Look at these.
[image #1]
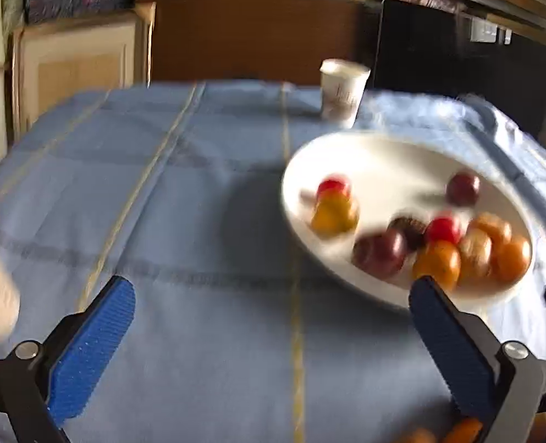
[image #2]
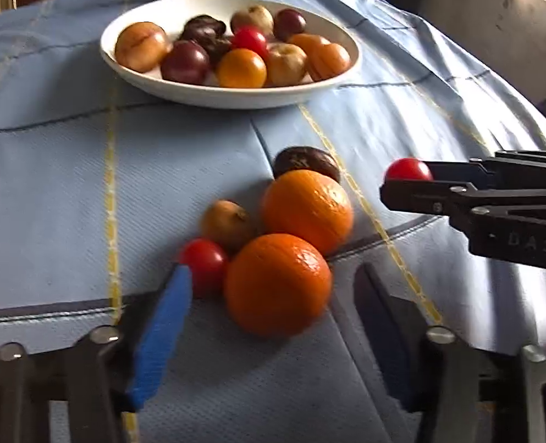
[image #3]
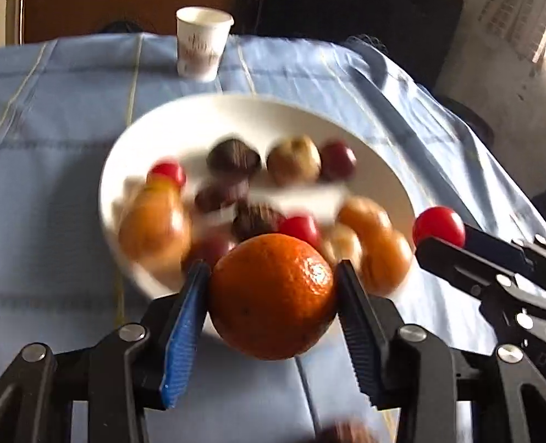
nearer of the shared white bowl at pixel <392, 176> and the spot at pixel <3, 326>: the spot at pixel <3, 326>
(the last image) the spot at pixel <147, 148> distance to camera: 26.5 cm
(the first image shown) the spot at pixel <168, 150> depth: 39.5 cm
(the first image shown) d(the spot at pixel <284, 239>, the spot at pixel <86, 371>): 22.8 cm
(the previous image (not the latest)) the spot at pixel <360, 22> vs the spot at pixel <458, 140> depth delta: 15.2 cm
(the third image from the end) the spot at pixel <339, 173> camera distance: 35.8 cm
